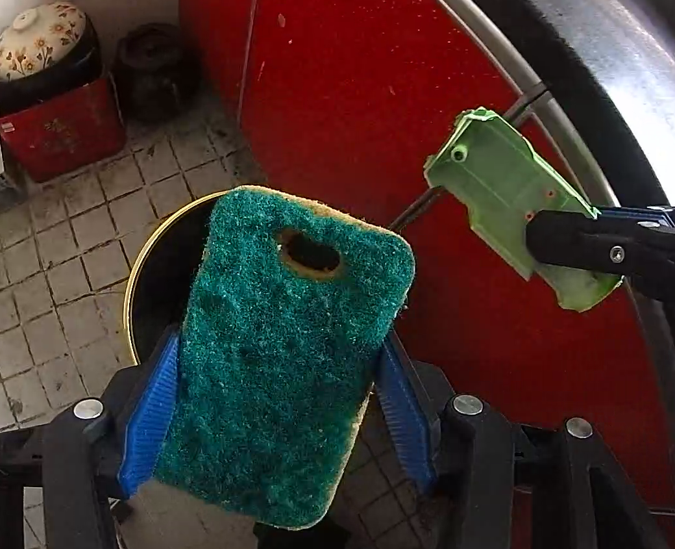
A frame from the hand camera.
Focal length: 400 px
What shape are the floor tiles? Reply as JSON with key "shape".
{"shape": "square"}
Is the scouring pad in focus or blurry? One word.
Focused
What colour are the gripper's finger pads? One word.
Blue
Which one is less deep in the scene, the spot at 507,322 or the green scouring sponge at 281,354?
the green scouring sponge at 281,354
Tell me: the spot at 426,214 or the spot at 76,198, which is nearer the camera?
the spot at 426,214
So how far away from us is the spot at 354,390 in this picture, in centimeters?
approximately 10.7 cm
